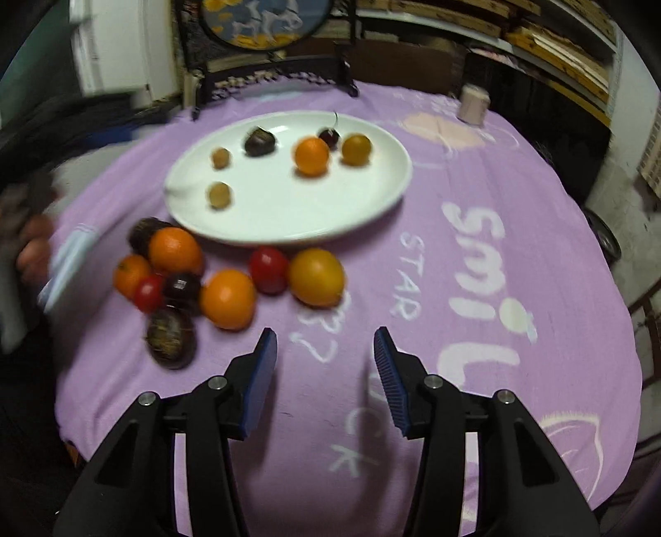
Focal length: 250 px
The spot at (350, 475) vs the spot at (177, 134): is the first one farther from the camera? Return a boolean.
false
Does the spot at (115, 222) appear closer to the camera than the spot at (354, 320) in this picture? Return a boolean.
false
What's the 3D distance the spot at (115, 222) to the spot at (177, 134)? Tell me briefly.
It's about 27.2 centimeters.
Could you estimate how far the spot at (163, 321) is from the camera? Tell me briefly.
About 13.7 centimeters.
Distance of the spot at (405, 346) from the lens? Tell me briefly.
Approximately 15.4 centimeters.
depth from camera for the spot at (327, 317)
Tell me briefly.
It's 16.8 centimeters away.
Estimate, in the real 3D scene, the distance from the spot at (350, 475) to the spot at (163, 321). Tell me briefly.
About 14.4 centimeters, straight-line.
